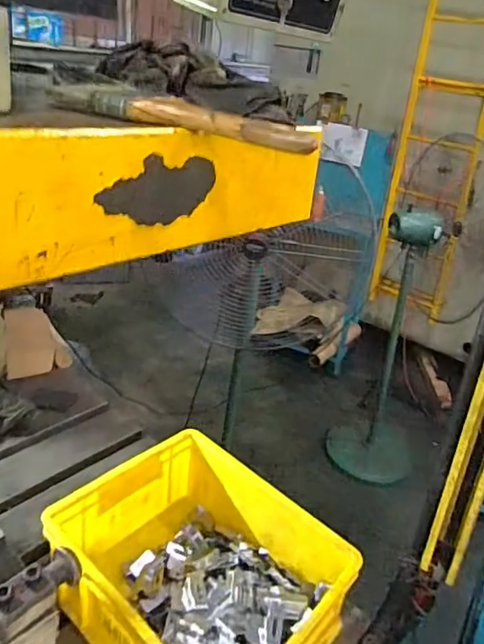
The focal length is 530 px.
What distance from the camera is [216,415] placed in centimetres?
249.8

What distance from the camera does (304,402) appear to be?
9.510 ft

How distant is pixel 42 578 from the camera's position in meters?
0.615

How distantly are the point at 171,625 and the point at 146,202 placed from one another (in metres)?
0.566

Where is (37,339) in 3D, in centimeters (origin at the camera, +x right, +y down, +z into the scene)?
(-73.1, 3.2, 200.7)

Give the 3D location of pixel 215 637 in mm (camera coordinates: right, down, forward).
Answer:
(-26, 355, 678)

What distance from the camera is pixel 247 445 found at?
2868 mm

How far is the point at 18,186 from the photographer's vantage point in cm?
28.3

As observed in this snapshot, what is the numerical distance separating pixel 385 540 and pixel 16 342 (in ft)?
6.230

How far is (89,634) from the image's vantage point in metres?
0.742

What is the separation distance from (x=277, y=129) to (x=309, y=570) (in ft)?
2.133

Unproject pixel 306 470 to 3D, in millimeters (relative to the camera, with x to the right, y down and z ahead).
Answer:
(350, 728, 2855)

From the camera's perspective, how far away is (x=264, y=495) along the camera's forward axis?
828 millimetres

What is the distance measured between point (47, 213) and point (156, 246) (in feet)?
0.290

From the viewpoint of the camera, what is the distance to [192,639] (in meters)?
0.683

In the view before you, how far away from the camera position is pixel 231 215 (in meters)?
0.419
